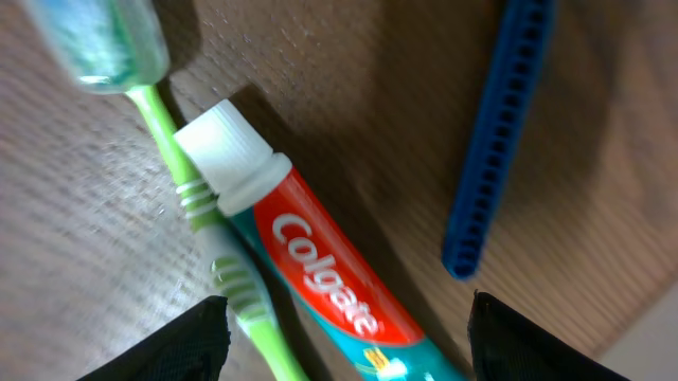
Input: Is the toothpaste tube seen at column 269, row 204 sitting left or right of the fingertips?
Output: Left, I think.
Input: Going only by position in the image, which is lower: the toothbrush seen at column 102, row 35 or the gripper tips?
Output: The gripper tips are lower in the image.
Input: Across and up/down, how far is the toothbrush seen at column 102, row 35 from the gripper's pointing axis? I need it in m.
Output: It's 0.049 metres to the left and 0.070 metres up.
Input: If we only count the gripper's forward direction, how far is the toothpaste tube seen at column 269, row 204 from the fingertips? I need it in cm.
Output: About 0.6 centimetres.
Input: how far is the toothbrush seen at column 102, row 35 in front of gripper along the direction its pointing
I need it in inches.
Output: 0.3 inches from the fingertips.
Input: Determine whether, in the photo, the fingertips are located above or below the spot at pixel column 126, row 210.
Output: The fingertips appear below the spot at pixel column 126, row 210 in the photo.
